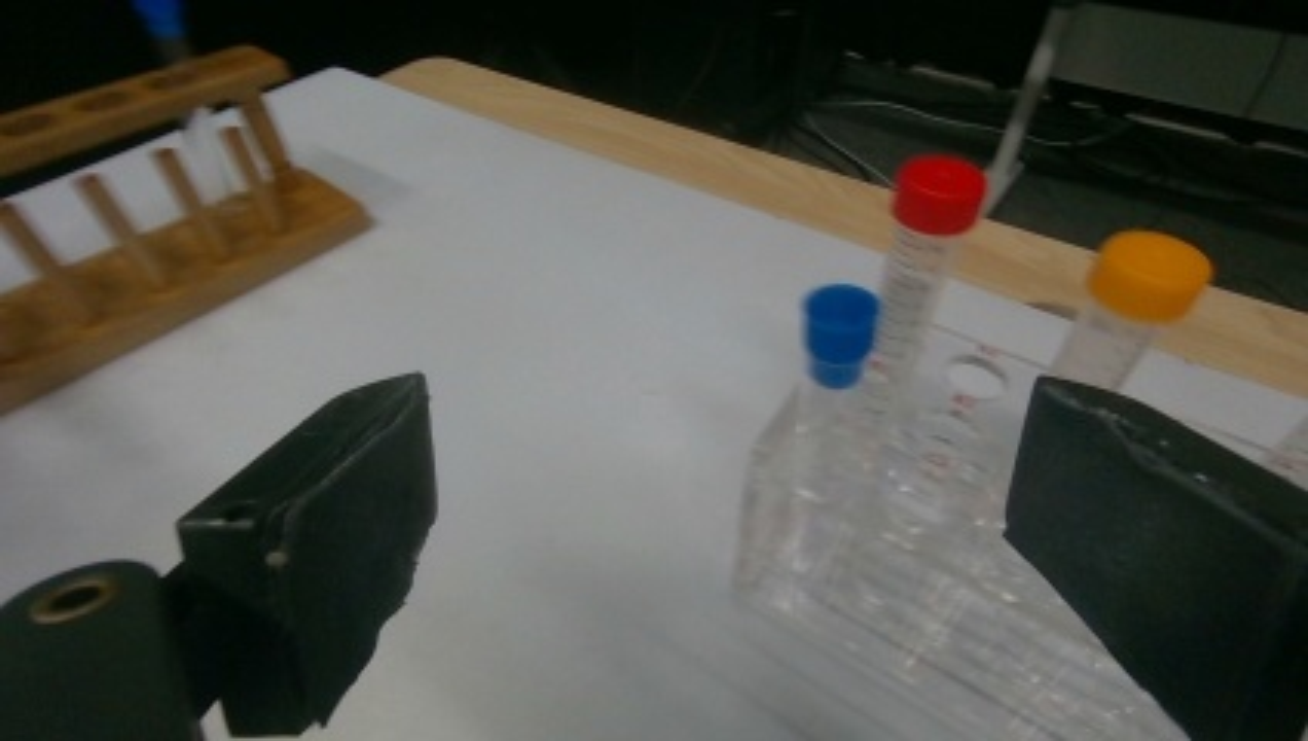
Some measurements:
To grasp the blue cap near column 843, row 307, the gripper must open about 1.4 centimeters.
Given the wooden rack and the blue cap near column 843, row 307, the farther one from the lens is the wooden rack.
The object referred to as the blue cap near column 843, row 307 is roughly 2.3 centimeters long.
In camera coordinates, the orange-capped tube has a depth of 14.2 centimeters.
